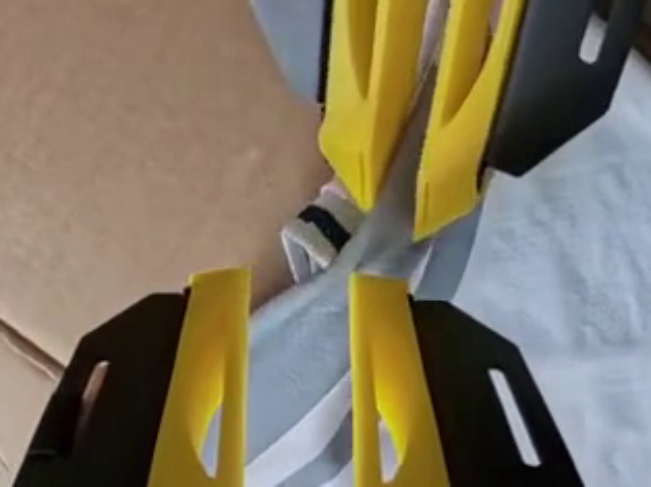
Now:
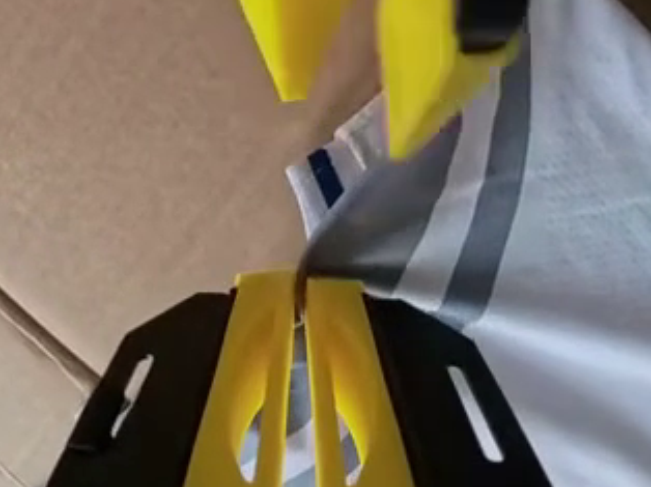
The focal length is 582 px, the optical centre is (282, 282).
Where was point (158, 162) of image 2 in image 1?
[135, 197]
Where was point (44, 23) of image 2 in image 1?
[16, 81]
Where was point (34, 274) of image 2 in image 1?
[38, 310]
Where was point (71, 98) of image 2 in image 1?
[49, 147]
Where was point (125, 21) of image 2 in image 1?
[88, 72]
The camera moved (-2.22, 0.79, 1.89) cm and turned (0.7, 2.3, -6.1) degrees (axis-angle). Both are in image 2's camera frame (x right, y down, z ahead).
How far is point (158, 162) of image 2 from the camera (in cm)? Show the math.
In image 1: (135, 197)
Lens distortion: small
Corrected for the turn = (135, 197) rotated by (-0.7, -2.3, 6.1) degrees = (120, 187)
Disparity in x = 120 - 158 = -38 px
Pixels from centre = 120 - 282 = -162 px
Depth = (focal length × move right - pixels from centre × move ahead) / disparity = (582 × (-2.22) - (-162) × 1.89) / (-38) = (-1292.04 - (-306.18)) / (-38) = -985.86 / (-38) = 25.9 cm
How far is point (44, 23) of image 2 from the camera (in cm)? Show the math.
In image 1: (16, 81)
Lens distortion: too large to triangulate
Estimated depth ≈ 24.1 cm
